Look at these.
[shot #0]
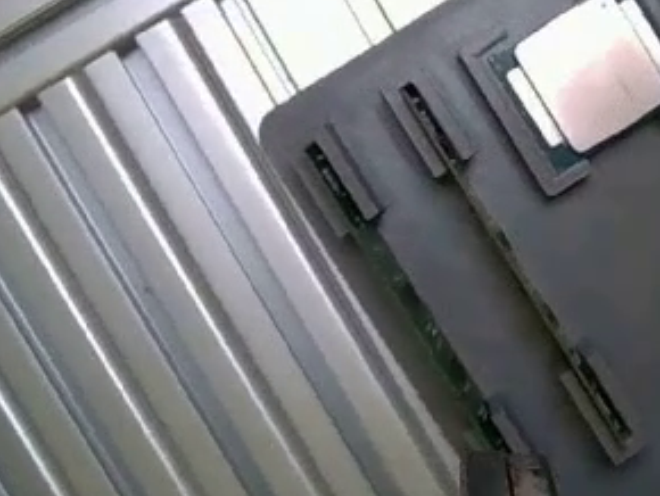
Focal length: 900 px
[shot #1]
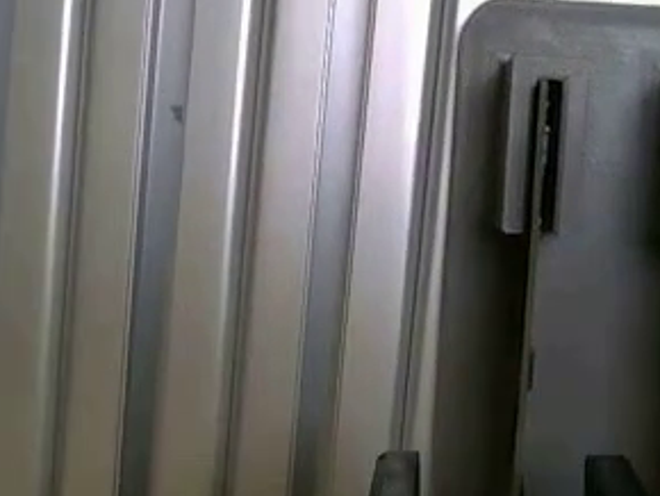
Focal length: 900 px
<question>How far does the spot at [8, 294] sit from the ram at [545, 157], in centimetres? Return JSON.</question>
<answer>{"answer_cm": 12.5}</answer>
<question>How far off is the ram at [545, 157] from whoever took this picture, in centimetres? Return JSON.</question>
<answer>{"answer_cm": 17.3}</answer>
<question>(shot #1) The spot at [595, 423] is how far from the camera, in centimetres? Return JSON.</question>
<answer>{"answer_cm": 19.5}</answer>
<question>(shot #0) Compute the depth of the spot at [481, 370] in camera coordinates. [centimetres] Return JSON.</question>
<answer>{"answer_cm": 30.8}</answer>
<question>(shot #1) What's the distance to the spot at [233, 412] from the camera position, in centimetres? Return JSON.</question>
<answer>{"answer_cm": 21.1}</answer>
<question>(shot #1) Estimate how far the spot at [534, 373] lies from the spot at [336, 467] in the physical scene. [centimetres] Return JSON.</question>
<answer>{"answer_cm": 5.1}</answer>
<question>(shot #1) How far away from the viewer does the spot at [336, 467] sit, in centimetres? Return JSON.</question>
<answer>{"answer_cm": 20.9}</answer>
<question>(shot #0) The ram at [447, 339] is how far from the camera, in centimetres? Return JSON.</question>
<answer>{"answer_cm": 30.8}</answer>
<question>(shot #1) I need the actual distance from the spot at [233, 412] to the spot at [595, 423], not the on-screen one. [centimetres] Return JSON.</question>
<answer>{"answer_cm": 8.2}</answer>
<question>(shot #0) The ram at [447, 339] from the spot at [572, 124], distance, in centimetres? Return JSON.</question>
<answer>{"answer_cm": 8.5}</answer>
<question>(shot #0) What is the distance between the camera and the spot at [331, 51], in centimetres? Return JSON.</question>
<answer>{"answer_cm": 31.3}</answer>
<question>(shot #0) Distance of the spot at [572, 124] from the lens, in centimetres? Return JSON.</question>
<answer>{"answer_cm": 28.5}</answer>
